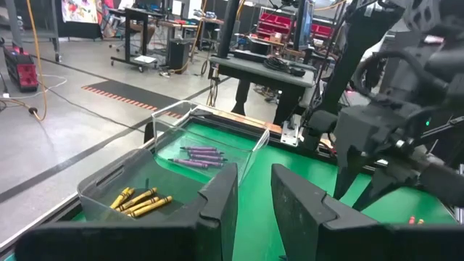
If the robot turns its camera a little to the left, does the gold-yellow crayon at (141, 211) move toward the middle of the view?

yes

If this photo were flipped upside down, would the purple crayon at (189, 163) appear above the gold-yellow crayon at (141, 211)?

no

